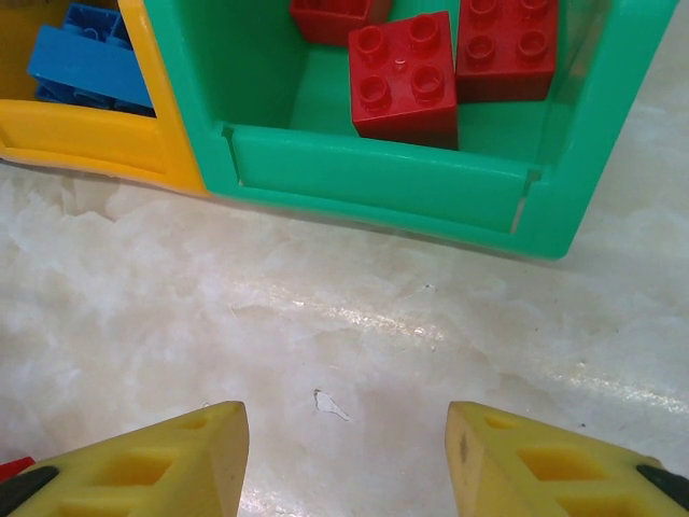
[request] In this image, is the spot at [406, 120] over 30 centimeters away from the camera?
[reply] No.
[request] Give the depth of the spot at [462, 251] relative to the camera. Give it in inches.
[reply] 6.1 inches.
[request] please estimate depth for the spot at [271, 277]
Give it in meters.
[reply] 0.177 meters.
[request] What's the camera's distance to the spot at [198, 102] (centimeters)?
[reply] 12.7 centimeters.
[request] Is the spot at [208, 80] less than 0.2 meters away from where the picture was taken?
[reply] Yes.
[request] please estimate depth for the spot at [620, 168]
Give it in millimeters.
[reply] 144 millimeters.
